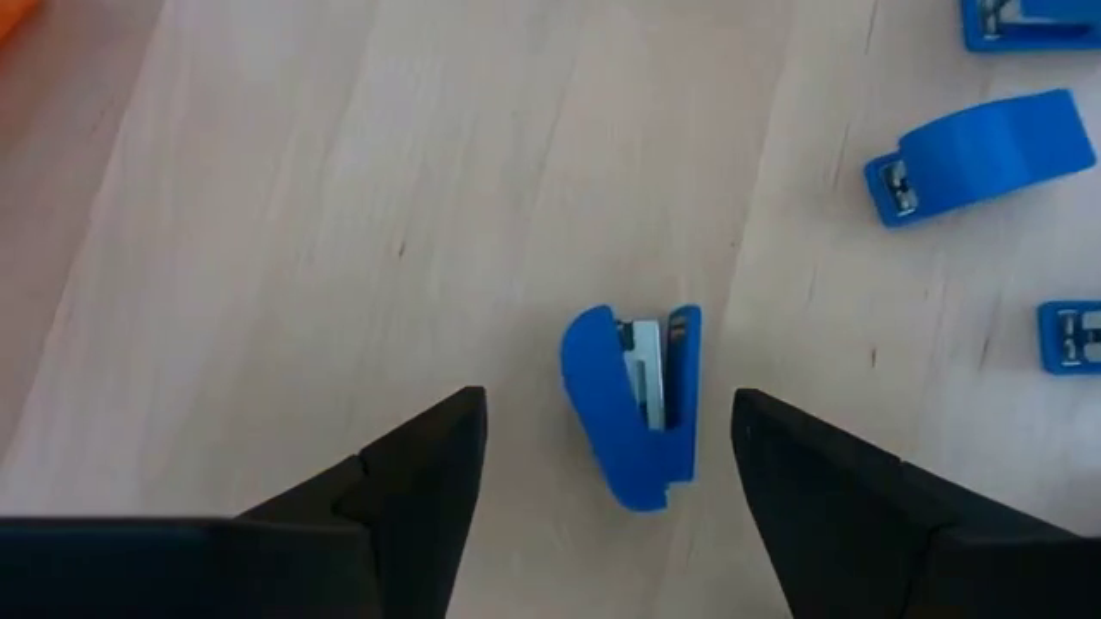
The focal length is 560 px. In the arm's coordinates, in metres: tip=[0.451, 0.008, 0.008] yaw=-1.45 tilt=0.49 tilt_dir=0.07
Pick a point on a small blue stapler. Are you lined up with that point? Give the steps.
Small blue stapler: at (637, 404)
Spot straight below the gripper: (607, 411)
Gap right in the image ≈ 0.004 m
Gap up in the image ≈ 0.002 m
Image right, in the arm's axes = (cos(yaw), sin(yaw)) = (cos(-1.45), sin(-1.45)) = (0.121, -0.993)
Image up, in the arm's axes = (-sin(yaw), cos(yaw)) = (0.993, 0.121)
Move = gap right × image right + gap up × image up = 0.004 × (0.121, -0.993) + 0.002 × (0.993, 0.121) = (0.002, -0.004) m
New position = tip + move = (0.451, 0.008) + (0.002, -0.004) = (0.453, 0.004) m
Distance to move = √(0.002² + (-0.004)²) = 0.004 m
Lined up (within 0.02 m)? 0.004 < 0.02, so yes
